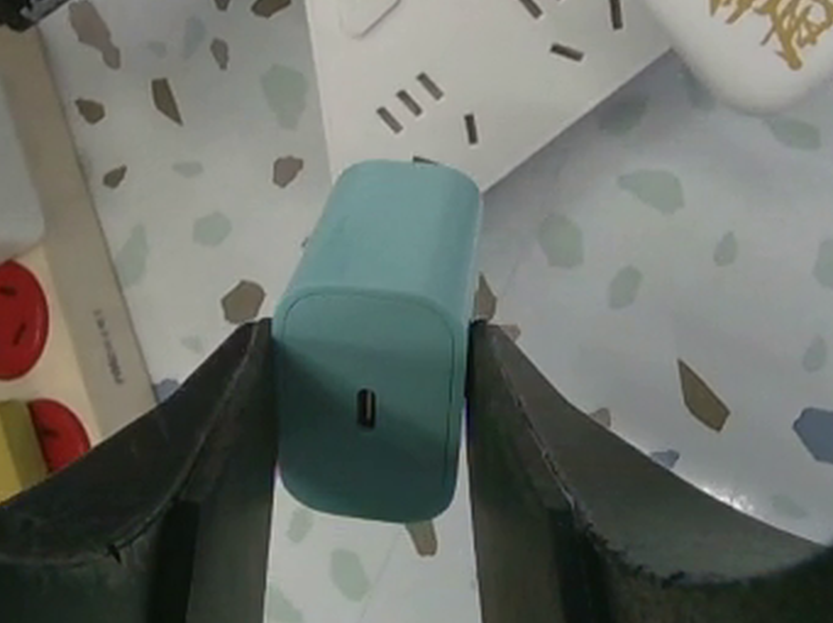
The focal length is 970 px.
Suppose a haze effect is added that grows stronger toward the top of the picture; which of the white power strip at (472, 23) or the teal plug looks hazier?
the white power strip

When rendering a z-buffer whose values increase with distance from the camera, which has the larger value, the teal plug or the white power strip?
the white power strip

Of the statements the teal plug is nearer or the white power strip is nearer, regarding closeness to the lens, which one holds?
the teal plug is nearer

